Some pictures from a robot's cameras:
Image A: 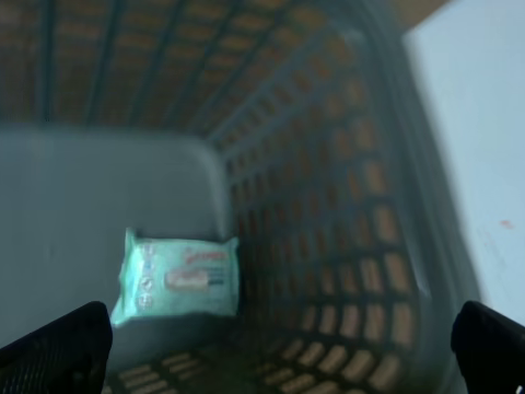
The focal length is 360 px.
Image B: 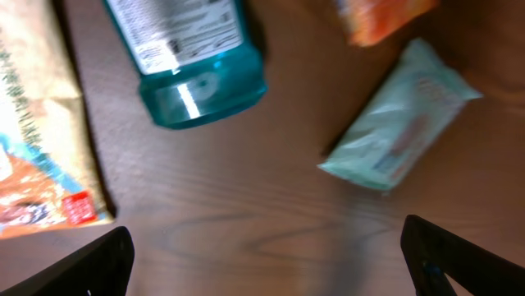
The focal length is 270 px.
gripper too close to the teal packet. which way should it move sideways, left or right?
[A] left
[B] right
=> [A]
